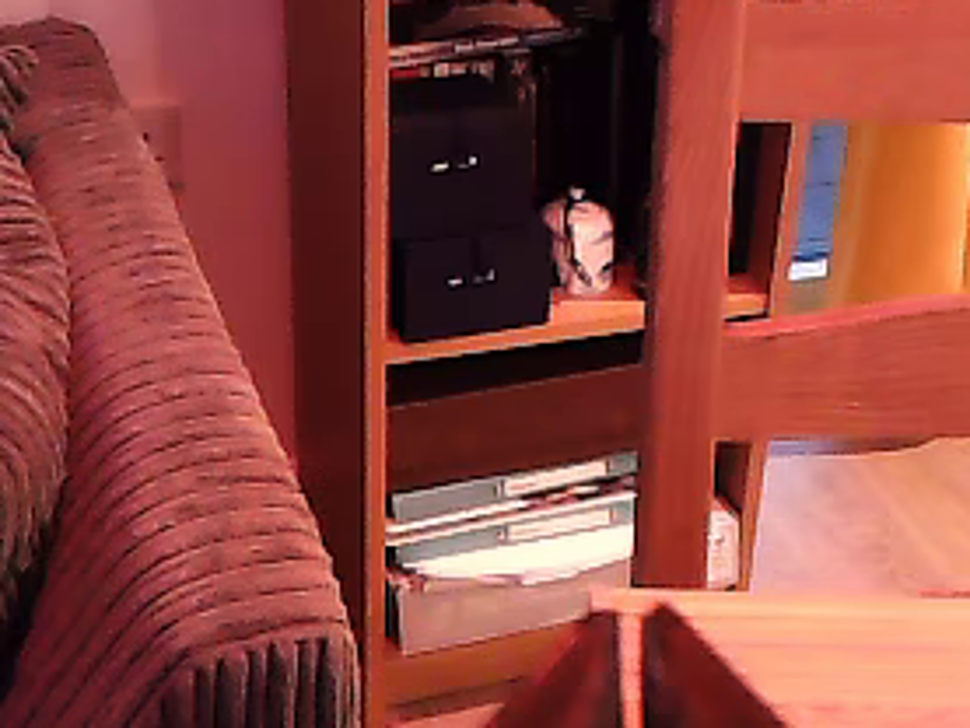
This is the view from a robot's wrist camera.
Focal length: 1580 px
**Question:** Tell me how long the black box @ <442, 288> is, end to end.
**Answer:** 0.138 metres

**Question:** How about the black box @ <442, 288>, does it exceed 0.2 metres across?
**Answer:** No

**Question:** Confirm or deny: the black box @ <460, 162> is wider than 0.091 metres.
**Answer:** Yes

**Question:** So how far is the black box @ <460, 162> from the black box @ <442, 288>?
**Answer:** 0.109 metres

